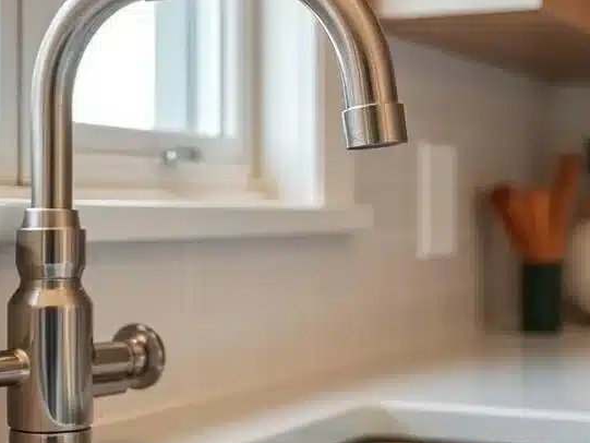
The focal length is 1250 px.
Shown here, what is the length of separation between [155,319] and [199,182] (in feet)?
0.74

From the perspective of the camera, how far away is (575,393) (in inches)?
45.9

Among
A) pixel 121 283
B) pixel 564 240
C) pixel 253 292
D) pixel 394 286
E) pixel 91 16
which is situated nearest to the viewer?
pixel 91 16

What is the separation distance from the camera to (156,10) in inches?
51.0

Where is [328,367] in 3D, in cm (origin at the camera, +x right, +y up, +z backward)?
(4, -16, -135)

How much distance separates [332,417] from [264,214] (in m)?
0.23

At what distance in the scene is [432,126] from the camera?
1630 mm

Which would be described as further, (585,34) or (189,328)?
(585,34)

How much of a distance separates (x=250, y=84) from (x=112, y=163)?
0.84ft

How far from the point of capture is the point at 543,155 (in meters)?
2.07

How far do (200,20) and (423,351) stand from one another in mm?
490

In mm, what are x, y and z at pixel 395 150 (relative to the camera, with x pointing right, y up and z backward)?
(122, 87, -1520)

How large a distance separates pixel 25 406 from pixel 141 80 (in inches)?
21.6

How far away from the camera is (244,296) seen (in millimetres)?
1195

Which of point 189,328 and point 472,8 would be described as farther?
point 472,8

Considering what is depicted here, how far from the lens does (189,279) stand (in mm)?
1104

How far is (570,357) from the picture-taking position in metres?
1.48

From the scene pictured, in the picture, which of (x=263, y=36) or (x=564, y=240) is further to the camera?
(x=564, y=240)

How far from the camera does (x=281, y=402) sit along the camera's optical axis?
1095mm

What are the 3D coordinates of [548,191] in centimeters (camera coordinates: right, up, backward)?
(36, 4, -180)

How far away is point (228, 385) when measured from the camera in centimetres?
116

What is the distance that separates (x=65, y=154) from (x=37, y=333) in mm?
114

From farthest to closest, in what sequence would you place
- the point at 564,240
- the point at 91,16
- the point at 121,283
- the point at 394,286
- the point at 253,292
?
the point at 564,240 > the point at 394,286 > the point at 253,292 > the point at 121,283 > the point at 91,16
